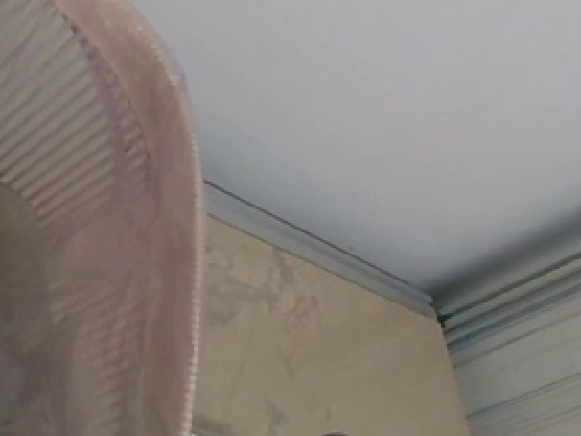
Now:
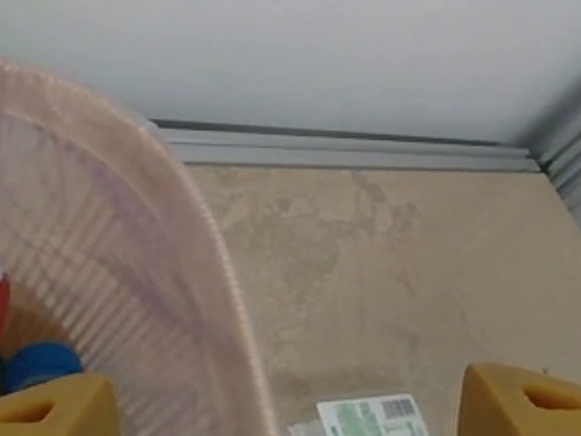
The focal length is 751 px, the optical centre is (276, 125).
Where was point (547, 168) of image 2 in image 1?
[444, 320]
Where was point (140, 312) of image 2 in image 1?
[98, 211]
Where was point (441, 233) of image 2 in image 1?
[333, 335]
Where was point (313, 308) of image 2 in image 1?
[197, 350]
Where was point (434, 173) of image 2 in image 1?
[344, 281]
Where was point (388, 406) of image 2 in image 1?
out of view
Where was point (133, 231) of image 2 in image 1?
[117, 143]
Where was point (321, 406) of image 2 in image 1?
hidden
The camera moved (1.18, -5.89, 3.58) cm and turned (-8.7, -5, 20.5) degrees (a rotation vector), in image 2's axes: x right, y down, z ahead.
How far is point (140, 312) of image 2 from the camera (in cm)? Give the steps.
In image 1: (98, 211)
Lens distortion: small
With the camera's turn undone = (98, 211) rotated by (8.7, 5, -20.5) degrees = (186, 142)
Shift in y = 142 - 312 = -170 px
Pixels from centre = 142 - 125 = 17 px
Depth = (focal length * move down - pixels from centre * move ahead) / shift = (751 * (-5.89) - 17 * 3.58) / (-170) = (-4423.39 - 60.86) / (-170) = -4484.25 / (-170) = 26.4 cm
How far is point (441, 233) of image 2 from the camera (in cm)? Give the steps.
In image 1: (333, 335)
Lens distortion: small
With the camera's turn undone = (333, 335) rotated by (8.7, 5, -20.5) degrees = (445, 177)
Shift in y = 177 - 233 = -56 px
Pixels from centre = 177 - 125 = 52 px
Depth = (focal length * move down - pixels from centre * move ahead) / shift = (751 * (-5.89) - 52 * 3.58) / (-56) = (-4423.39 - 186.16) / (-56) = -4609.55 / (-56) = 82.3 cm
